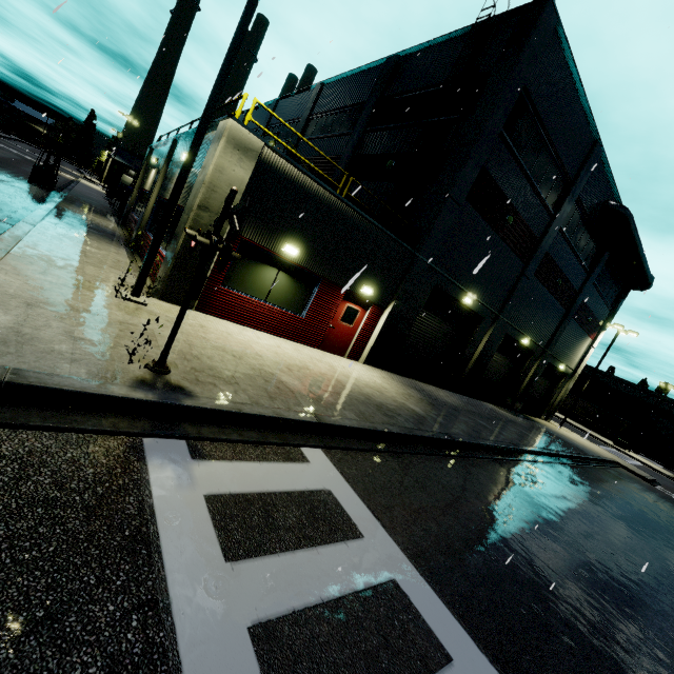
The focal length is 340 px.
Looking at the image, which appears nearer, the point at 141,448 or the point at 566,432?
the point at 141,448

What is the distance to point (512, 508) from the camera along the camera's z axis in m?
7.48

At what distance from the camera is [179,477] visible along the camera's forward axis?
12.2 ft

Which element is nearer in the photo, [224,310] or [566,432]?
[224,310]

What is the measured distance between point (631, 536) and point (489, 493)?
5.84 metres

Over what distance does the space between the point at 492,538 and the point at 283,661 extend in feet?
15.0

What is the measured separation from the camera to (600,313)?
2719 centimetres

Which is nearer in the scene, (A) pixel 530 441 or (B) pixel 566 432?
(A) pixel 530 441

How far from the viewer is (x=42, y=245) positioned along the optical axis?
855 cm

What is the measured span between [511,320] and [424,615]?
62.8 ft

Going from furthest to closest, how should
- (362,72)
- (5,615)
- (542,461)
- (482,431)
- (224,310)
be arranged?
(362,72), (542,461), (482,431), (224,310), (5,615)

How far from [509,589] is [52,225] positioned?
15.2 m

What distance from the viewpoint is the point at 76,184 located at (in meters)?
32.0

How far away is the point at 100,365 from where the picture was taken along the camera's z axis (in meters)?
4.59

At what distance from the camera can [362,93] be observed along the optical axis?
65.7 ft

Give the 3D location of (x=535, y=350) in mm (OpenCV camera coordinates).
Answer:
(13640, 905, 23156)

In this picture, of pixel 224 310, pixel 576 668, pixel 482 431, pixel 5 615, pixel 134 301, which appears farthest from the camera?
pixel 482 431

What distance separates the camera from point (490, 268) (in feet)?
54.6

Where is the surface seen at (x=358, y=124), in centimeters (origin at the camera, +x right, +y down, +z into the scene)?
(122, -1199, 1905)

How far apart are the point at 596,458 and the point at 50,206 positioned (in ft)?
105

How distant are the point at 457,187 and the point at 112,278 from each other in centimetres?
1217

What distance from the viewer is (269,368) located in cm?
784

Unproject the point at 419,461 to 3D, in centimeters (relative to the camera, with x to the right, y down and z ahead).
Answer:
(184, 278, 750)
